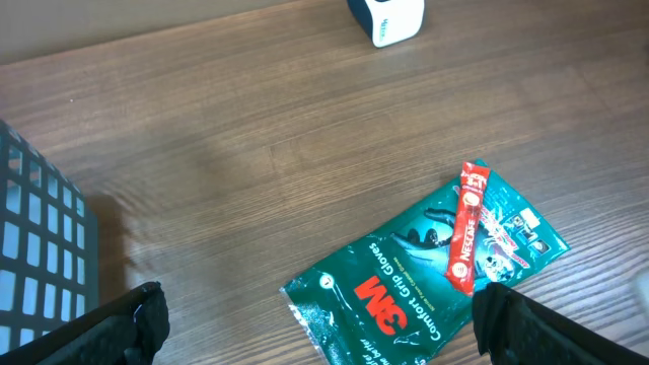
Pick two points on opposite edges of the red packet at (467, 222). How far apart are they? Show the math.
True size: about 14.9 cm
Edges: (458, 290), (475, 164)
Size in pixels = sqrt((475 - 458)^2 + (290 - 164)^2) = 127 px
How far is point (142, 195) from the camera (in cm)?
40.5
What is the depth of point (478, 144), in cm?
43.7
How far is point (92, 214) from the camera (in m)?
0.371
